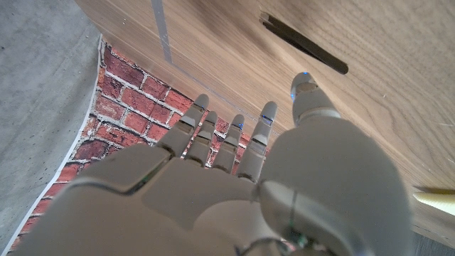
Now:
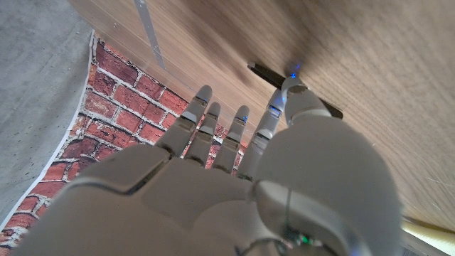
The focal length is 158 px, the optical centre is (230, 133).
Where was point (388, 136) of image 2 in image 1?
[399, 79]
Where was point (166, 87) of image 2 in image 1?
[171, 88]
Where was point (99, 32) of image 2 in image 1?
[107, 35]
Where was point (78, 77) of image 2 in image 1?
[87, 81]
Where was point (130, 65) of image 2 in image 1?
[136, 68]
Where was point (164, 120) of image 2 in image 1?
[170, 119]
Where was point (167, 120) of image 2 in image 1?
[173, 119]
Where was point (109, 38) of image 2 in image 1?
[117, 40]
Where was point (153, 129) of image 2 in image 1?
[160, 129]
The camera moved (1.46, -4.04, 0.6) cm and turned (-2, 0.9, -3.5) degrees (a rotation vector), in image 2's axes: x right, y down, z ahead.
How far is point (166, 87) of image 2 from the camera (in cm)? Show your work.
Match in image 1: (171, 88)
Lens distortion: small
Without the rotation = (171, 88) rotated by (2, -0.9, 3.5) degrees = (171, 78)
Disparity in y = 78 - 87 = -9 px, too small to triangulate
Depth by eye: about 62.4 cm
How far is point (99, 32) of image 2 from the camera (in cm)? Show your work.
Match in image 1: (107, 35)
Lens distortion: small, but non-square pixels can throw off triangulation
Depth by eye: about 42.1 cm
